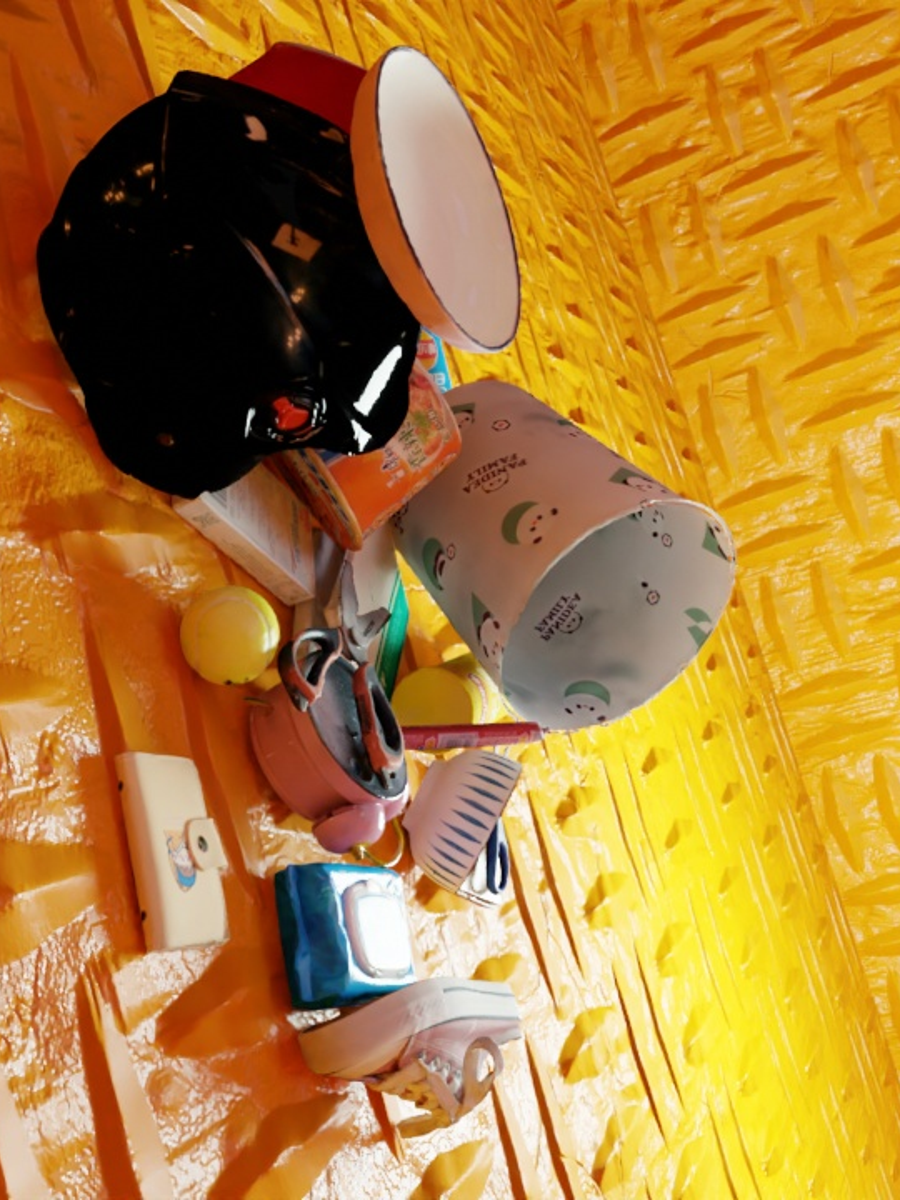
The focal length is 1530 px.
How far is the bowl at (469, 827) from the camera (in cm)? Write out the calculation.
Edges: (481, 748), (482, 905)
True size ≈ 12.5 cm
Size in the image = √((482 − 481)² + (905 − 748)²) = 157 px
Distance = focal length × true size ÷ size in the image = 1530 × 12.5 ÷ 157 = 121.8 cm
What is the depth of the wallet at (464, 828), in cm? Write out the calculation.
Edges: (475, 749), (475, 904)
True size ≈ 13.4 cm
Size in the image = 904 − 749 = 155 px
Distance = focal length × true size ÷ size in the image = 1530 × 13.4 ÷ 155 = 132.3 cm
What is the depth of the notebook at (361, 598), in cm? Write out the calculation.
Edges: (358, 549), (391, 693)
True size ≈ 12.1 cm
Size in the image = √((391 − 358)² + (693 − 549)²) = 148 px
Distance = focal length × true size ÷ size in the image = 1530 × 12.1 ÷ 148 = 125.1 cm
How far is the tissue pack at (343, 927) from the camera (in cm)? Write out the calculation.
Edges: (342, 862), (342, 1008)
True size ≈ 9.9 cm
Size in the image = 1008 − 862 = 146 px
Distance = focal length × true size ÷ size in the image = 1530 × 9.9 ÷ 146 = 103.7 cm
